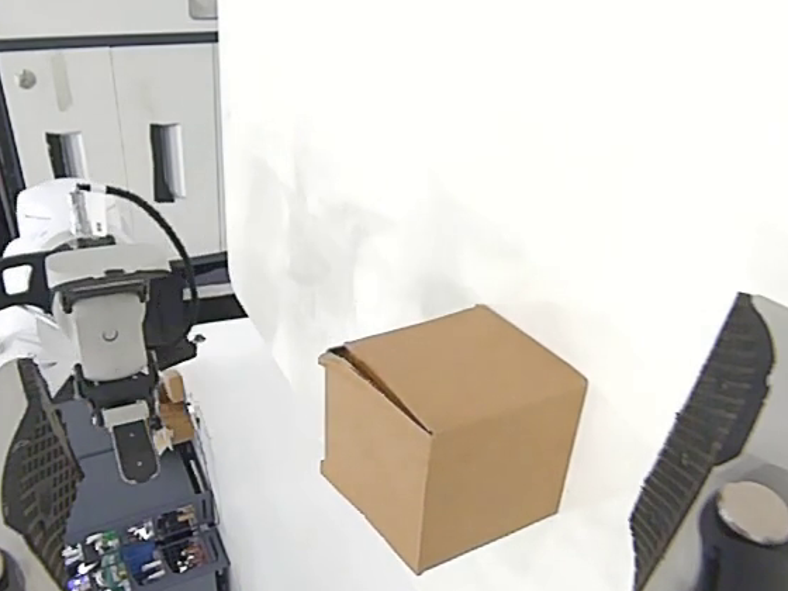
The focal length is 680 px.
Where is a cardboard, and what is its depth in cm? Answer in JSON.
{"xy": [452, 422], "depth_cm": 26.6}
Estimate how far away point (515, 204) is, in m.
0.310
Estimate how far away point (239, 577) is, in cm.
465.3
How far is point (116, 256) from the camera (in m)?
0.425
